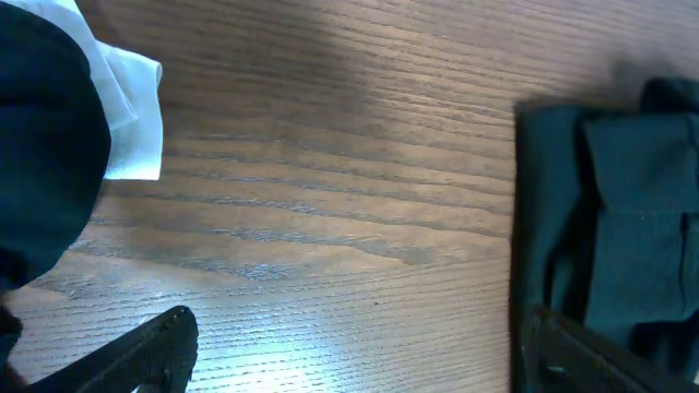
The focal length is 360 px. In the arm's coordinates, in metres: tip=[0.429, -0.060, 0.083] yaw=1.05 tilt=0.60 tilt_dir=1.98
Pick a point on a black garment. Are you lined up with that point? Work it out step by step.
Black garment: at (55, 131)
Where the gripper would land, going straight down: (281, 264)
Error right in the image ≈ -0.082 m
Error up in the image ≈ 0.054 m
Image right, in the arm's axes = (cos(yaw), sin(yaw)) = (cos(1.05), sin(1.05)) = (0.498, 0.867)
Image up, in the arm's axes = (-sin(yaw), cos(yaw)) = (-0.867, 0.498)
Move = error right × image right + error up × image up = -0.082 × (0.498, 0.867) + 0.054 × (-0.867, 0.498) = (-0.088, -0.044) m
New position = tip + move = (0.429, -0.060) + (-0.088, -0.044) = (0.341, -0.104) m
Length of the move = √((-0.088)² + (-0.044)²) = 0.098 m
Lined up (within 0.02 m)? 0.098 ≥ 0.02, so no
